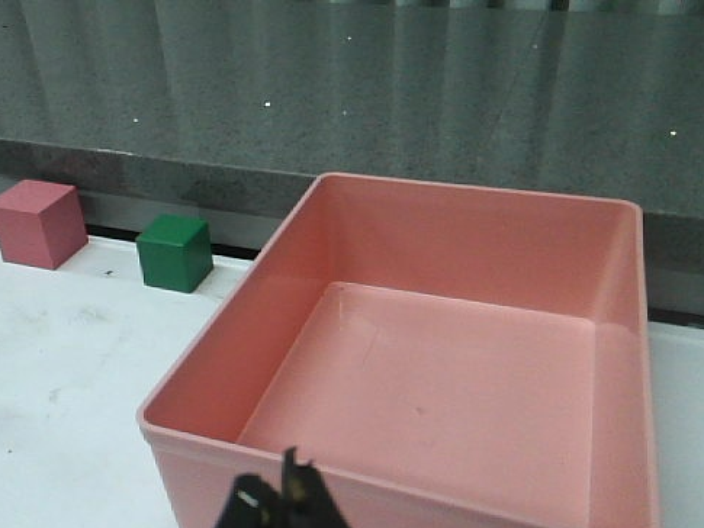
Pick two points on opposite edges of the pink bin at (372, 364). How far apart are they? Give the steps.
Actual span ~ 24.0 cm
Edges: (213, 316), (655, 449)
Apparent span = sqrt((655 - 213)**2 + (449 - 316)**2) = 462 px
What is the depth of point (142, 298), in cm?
63.7
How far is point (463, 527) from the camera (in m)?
0.31
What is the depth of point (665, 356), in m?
0.53
